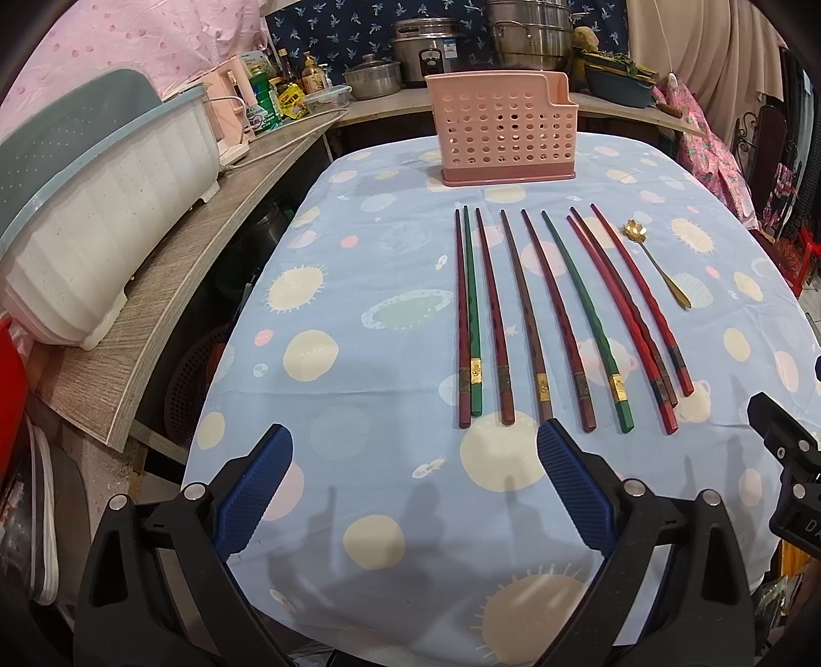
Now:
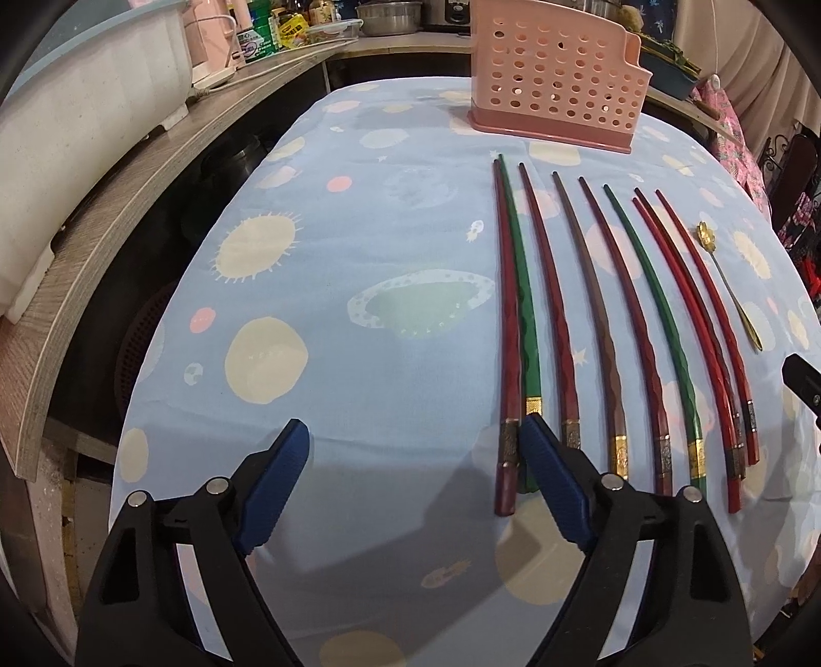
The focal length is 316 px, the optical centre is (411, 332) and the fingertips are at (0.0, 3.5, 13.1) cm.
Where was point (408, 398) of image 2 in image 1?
[400, 364]
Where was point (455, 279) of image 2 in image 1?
[428, 295]
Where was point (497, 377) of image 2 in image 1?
[455, 348]
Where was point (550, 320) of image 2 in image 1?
[491, 312]
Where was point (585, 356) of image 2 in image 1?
[515, 329]
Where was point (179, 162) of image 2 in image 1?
[229, 230]
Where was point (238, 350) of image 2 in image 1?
[292, 351]
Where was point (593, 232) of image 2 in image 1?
[528, 249]
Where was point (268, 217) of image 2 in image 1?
[301, 268]
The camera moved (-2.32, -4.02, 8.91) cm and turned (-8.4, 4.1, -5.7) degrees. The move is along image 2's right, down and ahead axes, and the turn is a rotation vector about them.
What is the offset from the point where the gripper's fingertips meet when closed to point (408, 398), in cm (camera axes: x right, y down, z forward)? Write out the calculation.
Same point in image 1: (400, 364)
Lens distortion: small
Without the rotation = (400, 364) rotated by (8.4, -4.1, 5.7) degrees = (377, 315)
Parallax in y = 315 - 398 = -83 px
Pixels from centre = 315 - 332 = -17 px
Depth = (focal length * move down - pixels from centre * move ahead) / parallax = (316 * (-4.02) - (-17) * 8.91) / (-83) = (-1270.32 - (-151.47)) / (-83) = -1118.85 / (-83) = 13.5 cm
Right of the camera = (x - centre x) * depth / focal length = (408 - 411) * 13.5 / 316 = -0.1 cm
Down from the camera = (y - centre y) * depth / focal length = (398 - 332) * 13.5 / 316 = 2.8 cm
Offset = (right, down, depth) - fingertips = (-0.1, 2.8, 13.5) - (0.0, 3.5, 13.1) = (-0.1, -0.7, 0.4) cm
Would the fingertips close on that exact spot? maybe
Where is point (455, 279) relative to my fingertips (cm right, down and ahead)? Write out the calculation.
Same point in image 1: (428, 295)
Lens distortion: small
Without the rotation = (428, 295) rotated by (8.4, -4.1, 5.7) degrees = (412, 248)
Parallax in x = 412 - 455 = -43 px
Pixels from centre = 412 - 411 = 1 px
Depth = (focal length * move right - pixels from centre * move ahead) / parallax = (316 * (-2.32) - 1 * 8.91) / (-43) = (-733.12 - 8.91) / (-43) = -742.03 / (-43) = 17.3 cm
Right of the camera = (x - centre x) * depth / focal length = (455 - 411) * 17.3 / 316 = 2.4 cm
Down from the camera = (y - centre y) * depth / focal length = (279 - 332) * 17.3 / 316 = -2.9 cm
Offset = (right, down, depth) - fingertips = (2.4, -2.9, 17.3) - (0.0, 3.5, 13.1) = (2.4, -6.4, 4.2) cm
Would the fingertips close on that exact spot? no
